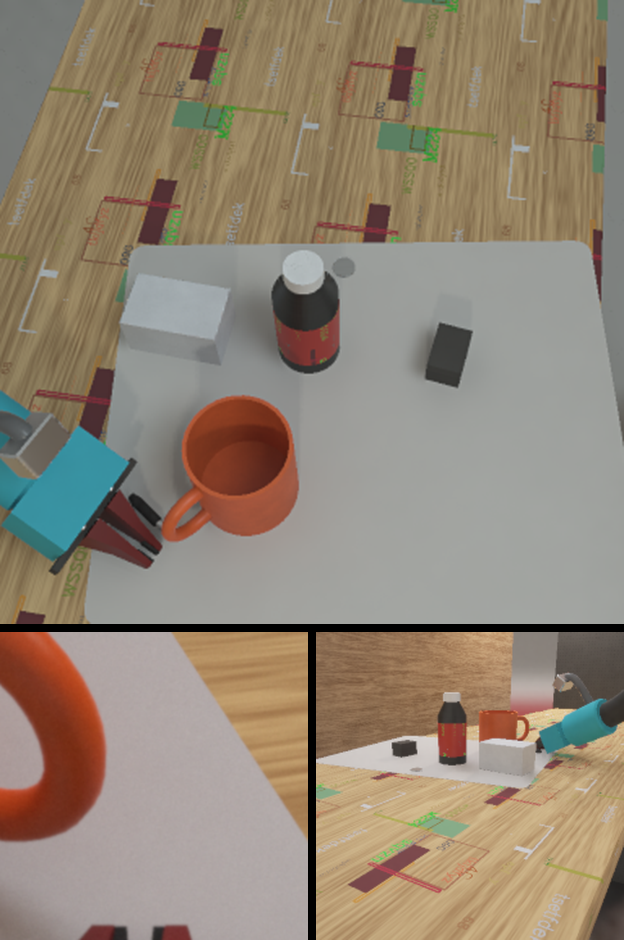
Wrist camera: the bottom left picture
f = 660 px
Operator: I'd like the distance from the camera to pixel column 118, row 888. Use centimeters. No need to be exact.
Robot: Maybe 14 cm.
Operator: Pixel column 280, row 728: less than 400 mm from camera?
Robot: Yep
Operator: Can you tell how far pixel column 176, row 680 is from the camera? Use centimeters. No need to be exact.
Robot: It's 19 cm away.
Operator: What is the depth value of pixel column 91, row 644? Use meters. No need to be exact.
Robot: Roughly 0.19 m from the viewpoint.
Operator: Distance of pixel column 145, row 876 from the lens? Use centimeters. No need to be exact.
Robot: It's about 15 cm away.
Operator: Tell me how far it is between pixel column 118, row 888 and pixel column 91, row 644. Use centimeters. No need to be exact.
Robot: Approximately 8 cm.
